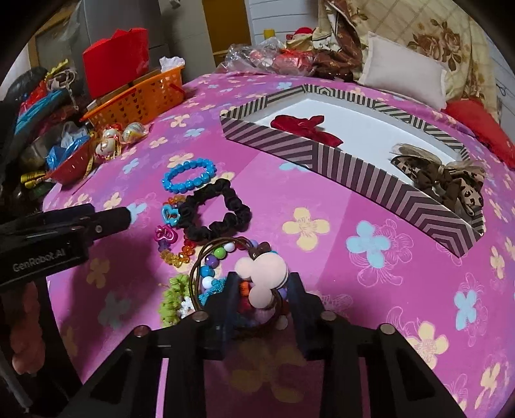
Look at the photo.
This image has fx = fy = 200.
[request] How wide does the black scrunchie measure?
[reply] About 5.4 cm across.
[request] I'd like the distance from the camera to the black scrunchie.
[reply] Maybe 15.7 cm.
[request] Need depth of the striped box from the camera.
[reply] Looks like 13.4 cm.
